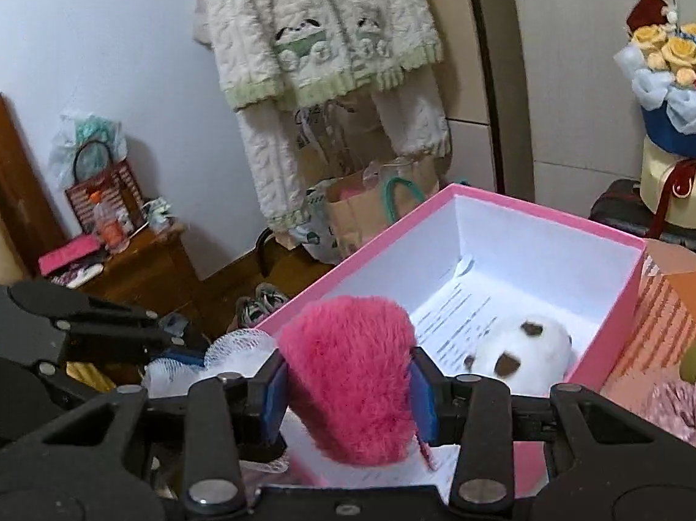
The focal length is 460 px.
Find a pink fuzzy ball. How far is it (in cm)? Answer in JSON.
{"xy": [345, 350], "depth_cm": 13.1}
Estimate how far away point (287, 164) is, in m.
1.079
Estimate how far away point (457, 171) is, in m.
1.361
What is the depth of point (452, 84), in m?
1.192
